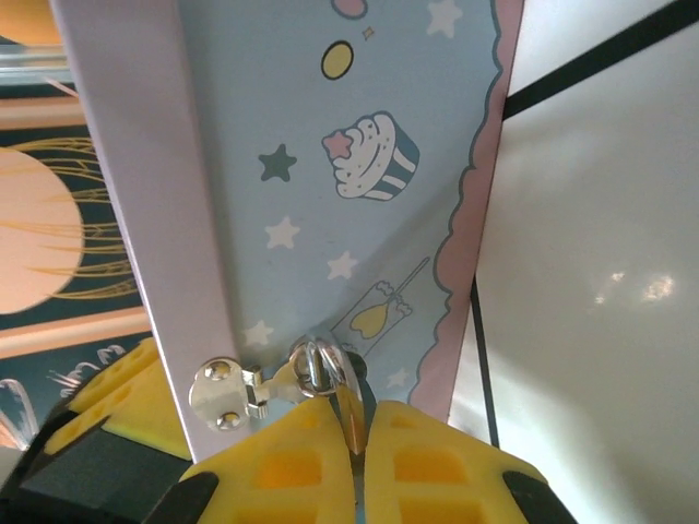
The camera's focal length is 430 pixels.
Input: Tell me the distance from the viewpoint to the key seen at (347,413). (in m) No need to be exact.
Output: roughly 0.08 meters
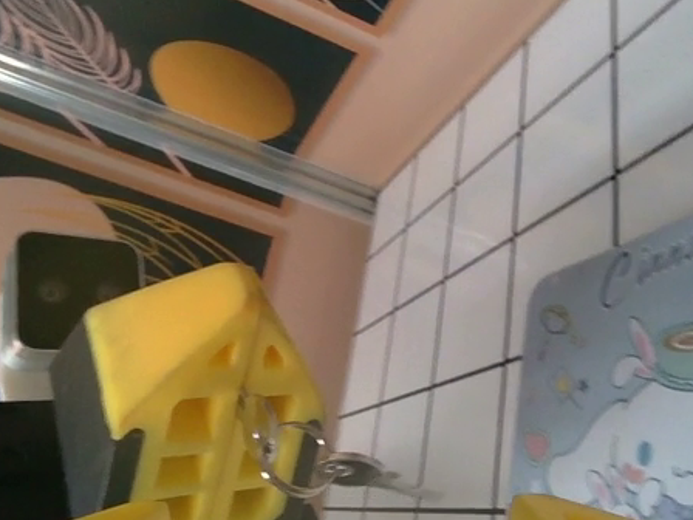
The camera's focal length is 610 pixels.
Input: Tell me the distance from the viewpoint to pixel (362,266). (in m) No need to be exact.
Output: roughly 0.78 meters
